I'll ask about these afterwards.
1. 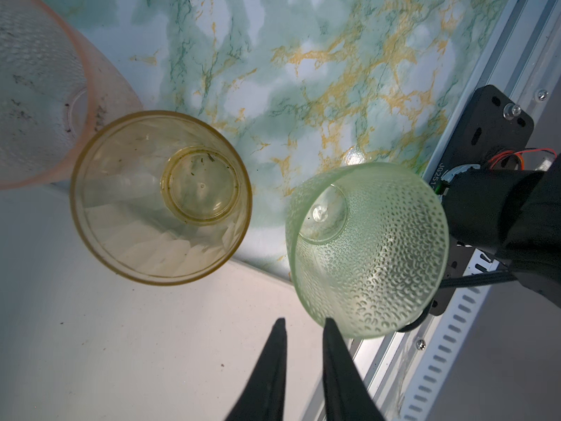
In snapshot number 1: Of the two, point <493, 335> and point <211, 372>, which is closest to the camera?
point <211, 372>
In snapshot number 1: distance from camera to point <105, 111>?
10.8 centimetres
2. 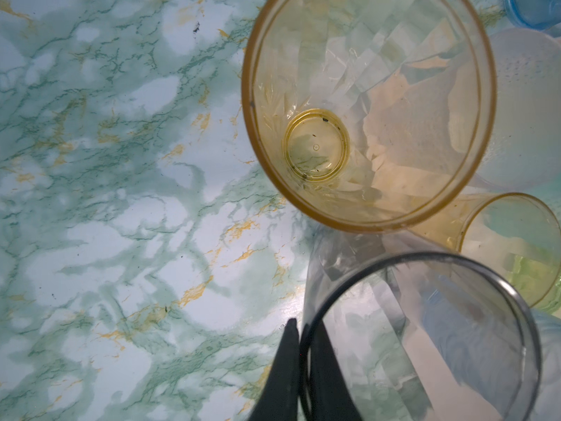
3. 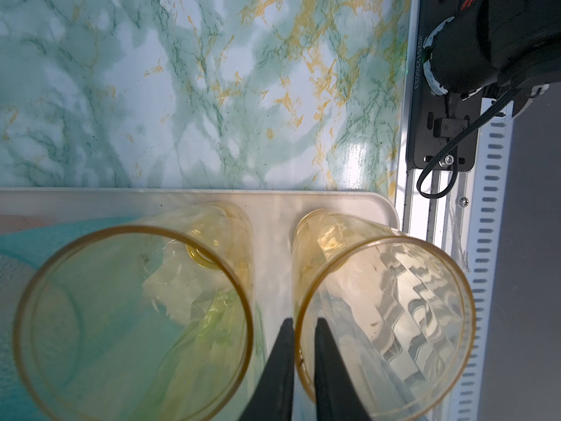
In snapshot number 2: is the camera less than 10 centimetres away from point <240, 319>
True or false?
false
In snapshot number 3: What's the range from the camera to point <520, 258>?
24.9 centimetres
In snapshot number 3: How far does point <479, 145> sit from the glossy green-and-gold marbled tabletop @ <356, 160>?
13.5 centimetres
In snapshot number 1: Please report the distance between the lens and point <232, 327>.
20.4 centimetres
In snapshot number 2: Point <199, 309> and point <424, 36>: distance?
24.1 centimetres
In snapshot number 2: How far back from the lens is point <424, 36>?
8.1 centimetres
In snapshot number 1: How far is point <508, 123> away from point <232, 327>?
29.6 centimetres
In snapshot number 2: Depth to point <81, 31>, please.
19.9 centimetres
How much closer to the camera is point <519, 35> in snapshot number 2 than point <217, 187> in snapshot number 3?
12.7 centimetres
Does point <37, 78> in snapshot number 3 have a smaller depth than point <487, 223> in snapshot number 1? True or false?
false
